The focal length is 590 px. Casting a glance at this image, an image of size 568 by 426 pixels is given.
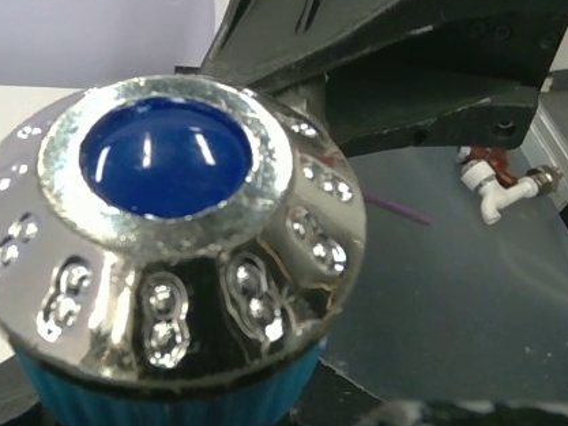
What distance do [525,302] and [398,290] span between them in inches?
6.08

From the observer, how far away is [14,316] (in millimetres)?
57

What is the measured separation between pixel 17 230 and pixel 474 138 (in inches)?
7.83

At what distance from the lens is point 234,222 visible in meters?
0.060

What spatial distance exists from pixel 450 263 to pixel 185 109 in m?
0.707

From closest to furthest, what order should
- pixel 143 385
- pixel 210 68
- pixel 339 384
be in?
pixel 143 385 < pixel 339 384 < pixel 210 68

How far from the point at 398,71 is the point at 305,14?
4.6 centimetres

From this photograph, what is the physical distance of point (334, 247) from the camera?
65 mm

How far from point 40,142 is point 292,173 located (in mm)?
29

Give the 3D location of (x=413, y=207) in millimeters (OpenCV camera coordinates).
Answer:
(163, -7, 792)

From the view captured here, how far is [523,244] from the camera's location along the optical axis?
792mm

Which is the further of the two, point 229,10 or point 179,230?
point 229,10

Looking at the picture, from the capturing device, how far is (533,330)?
0.704 m

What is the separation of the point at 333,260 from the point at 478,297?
2.280 ft

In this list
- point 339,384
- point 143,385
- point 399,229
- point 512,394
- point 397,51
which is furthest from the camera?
point 399,229

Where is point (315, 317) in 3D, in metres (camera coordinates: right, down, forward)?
(0.003, 0.011, 0.061)

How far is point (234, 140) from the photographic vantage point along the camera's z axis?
0.224 ft

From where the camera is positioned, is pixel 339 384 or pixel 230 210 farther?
pixel 339 384

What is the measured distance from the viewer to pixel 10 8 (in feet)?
2.433

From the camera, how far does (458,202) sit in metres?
0.816

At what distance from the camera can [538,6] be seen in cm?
19.4

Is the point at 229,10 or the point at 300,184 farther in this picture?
the point at 229,10

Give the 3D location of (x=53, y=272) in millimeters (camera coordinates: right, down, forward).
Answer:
(-24, 6, 58)
